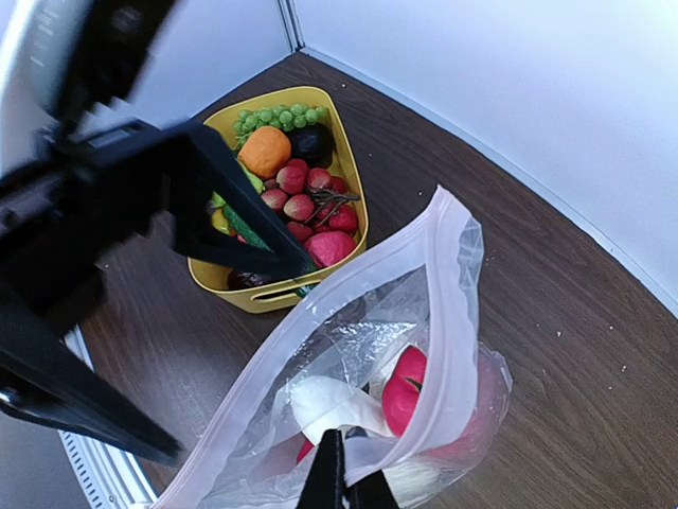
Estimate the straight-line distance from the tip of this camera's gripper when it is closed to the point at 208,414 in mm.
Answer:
394

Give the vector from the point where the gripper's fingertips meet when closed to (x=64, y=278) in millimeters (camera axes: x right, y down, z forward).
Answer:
(-117, -44, 25)

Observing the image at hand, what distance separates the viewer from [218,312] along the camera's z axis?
474 millimetres

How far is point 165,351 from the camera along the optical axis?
456 mm

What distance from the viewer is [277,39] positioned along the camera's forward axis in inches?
29.54

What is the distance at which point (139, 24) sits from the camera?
0.279ft

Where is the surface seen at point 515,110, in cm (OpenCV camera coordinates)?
(25.3, -20.9, 46.3)

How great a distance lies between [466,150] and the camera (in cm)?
55.2

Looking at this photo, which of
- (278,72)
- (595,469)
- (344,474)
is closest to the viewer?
(344,474)

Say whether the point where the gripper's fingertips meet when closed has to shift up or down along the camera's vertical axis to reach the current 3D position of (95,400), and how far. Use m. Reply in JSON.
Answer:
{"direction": "up", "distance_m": 0.019}

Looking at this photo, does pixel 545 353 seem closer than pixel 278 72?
Yes

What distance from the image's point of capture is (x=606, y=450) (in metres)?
0.32

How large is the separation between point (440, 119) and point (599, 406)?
520mm

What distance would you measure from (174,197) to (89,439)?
1.620ft

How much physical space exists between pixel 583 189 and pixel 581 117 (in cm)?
11.7

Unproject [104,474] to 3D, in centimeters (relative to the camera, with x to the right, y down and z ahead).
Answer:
(-34.9, 32.3, 37.1)

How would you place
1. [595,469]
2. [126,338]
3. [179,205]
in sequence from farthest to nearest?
[126,338] → [595,469] → [179,205]

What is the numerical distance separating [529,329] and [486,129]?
327mm

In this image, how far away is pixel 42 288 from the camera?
106 mm

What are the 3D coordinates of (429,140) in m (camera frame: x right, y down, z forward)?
(0.142, -0.186, 0.570)

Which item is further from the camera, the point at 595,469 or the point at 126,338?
the point at 126,338

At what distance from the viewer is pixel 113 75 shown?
0.10 metres

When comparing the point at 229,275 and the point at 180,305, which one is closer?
the point at 229,275

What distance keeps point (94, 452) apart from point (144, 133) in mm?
517

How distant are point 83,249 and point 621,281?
58.8cm

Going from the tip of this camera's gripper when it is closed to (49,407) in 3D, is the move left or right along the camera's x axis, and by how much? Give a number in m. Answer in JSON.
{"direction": "left", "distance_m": 0.089}

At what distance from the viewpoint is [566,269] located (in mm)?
435
